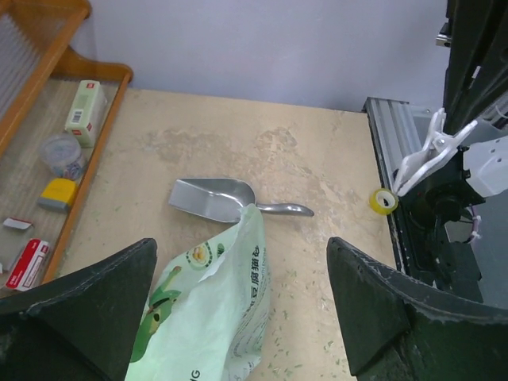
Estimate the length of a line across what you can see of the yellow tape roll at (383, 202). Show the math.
True size ≈ 4.5 cm
Opposite edges: (374, 192), (392, 211)
Size in pixels = sqrt((392 - 374)^2 + (211 - 192)^2) = 26 px
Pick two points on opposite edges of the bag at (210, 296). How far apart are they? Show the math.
True size ≈ 13.6 cm
Opposite edges: (156, 286), (269, 307)
Size in pixels = sqrt((269 - 156)^2 + (307 - 286)^2) = 115 px
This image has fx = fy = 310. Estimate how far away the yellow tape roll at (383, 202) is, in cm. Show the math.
Depth = focal length * true size / size in pixels = 310 * 4.5 / 26 = 53.7 cm
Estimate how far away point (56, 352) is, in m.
0.07
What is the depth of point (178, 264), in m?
0.37
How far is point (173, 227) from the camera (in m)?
0.50
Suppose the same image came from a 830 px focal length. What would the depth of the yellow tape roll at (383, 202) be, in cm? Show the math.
Depth = focal length * true size / size in pixels = 830 * 4.5 / 26 = 143.7 cm
